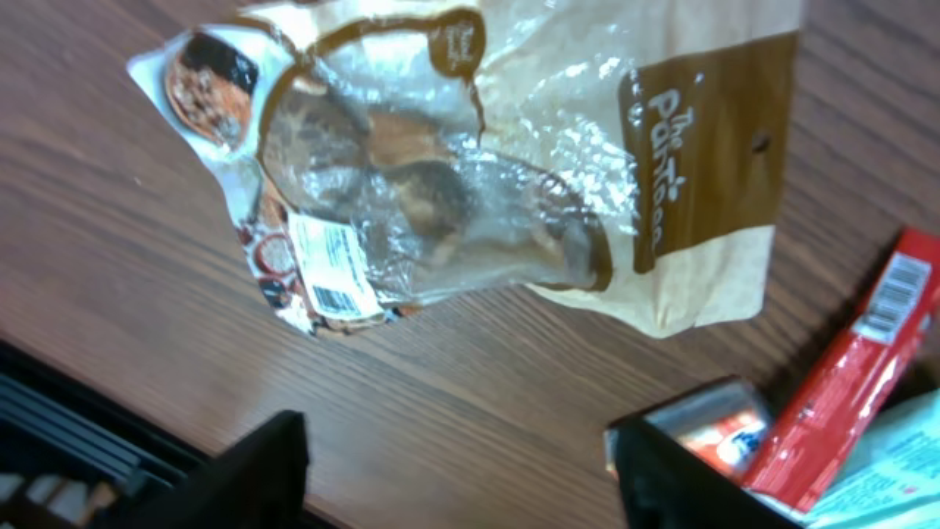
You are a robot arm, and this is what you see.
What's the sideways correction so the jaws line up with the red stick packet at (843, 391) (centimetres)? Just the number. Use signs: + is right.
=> +15.1
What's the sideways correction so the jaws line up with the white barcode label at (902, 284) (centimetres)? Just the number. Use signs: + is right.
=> +16.2
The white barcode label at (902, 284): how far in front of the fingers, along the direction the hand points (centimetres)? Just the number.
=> 8.6
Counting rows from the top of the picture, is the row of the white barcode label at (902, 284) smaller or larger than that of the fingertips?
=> smaller
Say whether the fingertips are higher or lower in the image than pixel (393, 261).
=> lower
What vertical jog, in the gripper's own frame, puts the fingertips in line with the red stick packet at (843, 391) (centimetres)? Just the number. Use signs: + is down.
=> +5.4
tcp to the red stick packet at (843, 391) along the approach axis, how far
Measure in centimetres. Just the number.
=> 7.9
